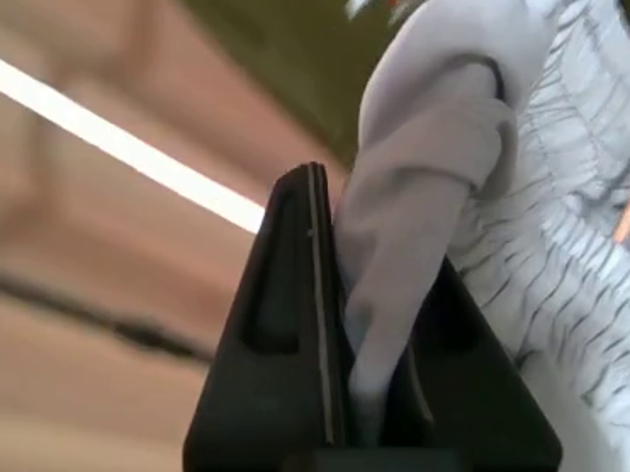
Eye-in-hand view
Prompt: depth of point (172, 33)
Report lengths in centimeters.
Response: 66.9

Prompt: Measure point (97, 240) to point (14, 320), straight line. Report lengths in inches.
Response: 5.9

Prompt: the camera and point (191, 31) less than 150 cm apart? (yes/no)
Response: Yes

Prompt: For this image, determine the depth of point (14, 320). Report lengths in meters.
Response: 0.729

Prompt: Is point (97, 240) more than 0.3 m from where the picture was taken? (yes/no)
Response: Yes

